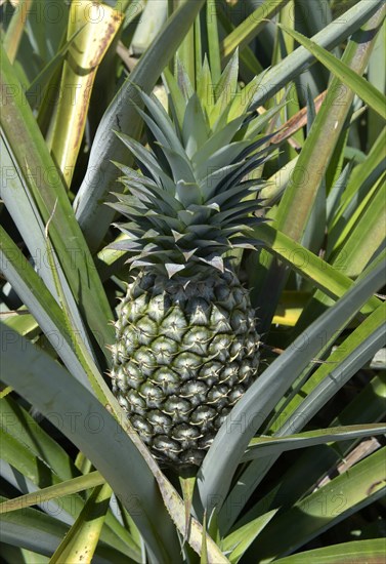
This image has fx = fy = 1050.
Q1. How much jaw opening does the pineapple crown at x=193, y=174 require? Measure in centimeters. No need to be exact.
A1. The pineapple crown at x=193, y=174: about 11 centimeters.

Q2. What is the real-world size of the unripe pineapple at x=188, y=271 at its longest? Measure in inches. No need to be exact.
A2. Around 13 inches, longest side.

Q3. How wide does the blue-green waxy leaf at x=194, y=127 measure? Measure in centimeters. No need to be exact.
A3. Roughly 2 centimeters.

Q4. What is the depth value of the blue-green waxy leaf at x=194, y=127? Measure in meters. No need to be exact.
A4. Depth: 0.82 meters.

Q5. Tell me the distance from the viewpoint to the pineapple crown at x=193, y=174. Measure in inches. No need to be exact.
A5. Depth: 33 inches.

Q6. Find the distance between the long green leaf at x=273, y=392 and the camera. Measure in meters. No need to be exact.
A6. 0.75 meters, roughly.

